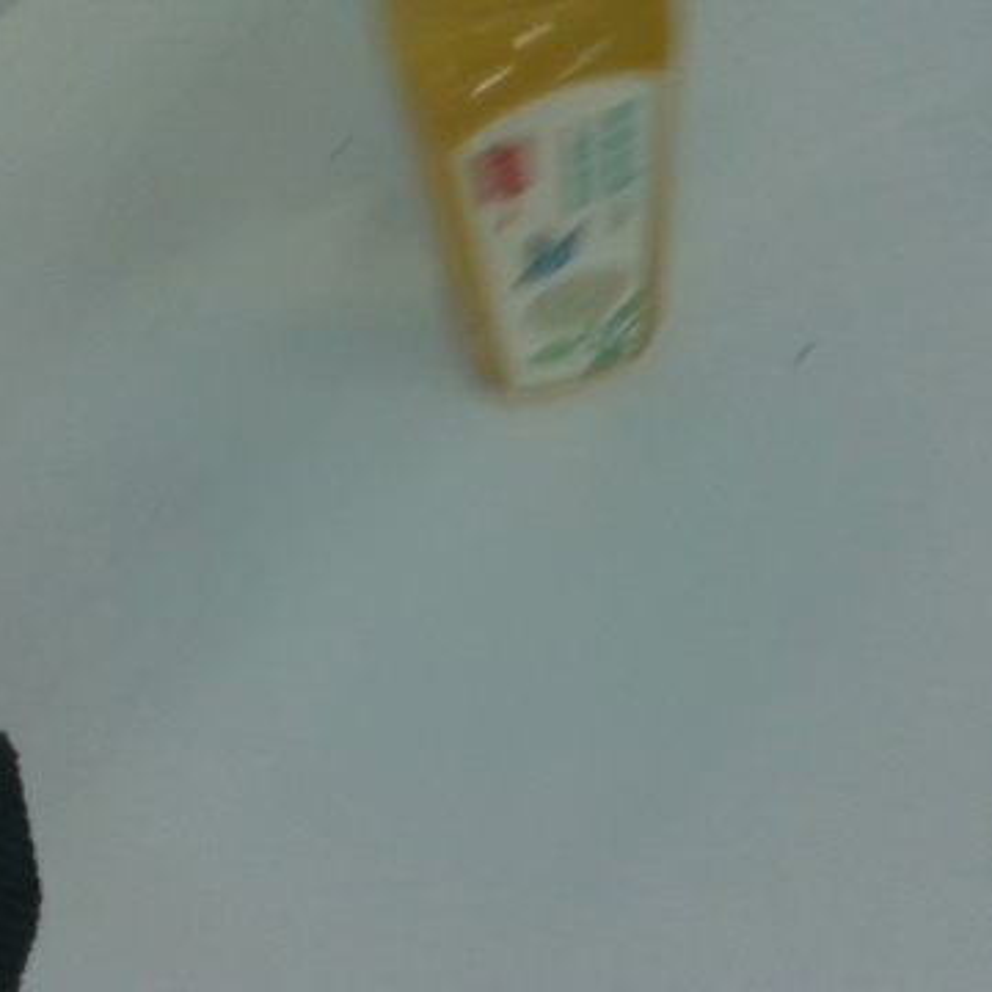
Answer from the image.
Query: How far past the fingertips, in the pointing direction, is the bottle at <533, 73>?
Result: About 176 mm
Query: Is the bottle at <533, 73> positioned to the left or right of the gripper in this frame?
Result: Right
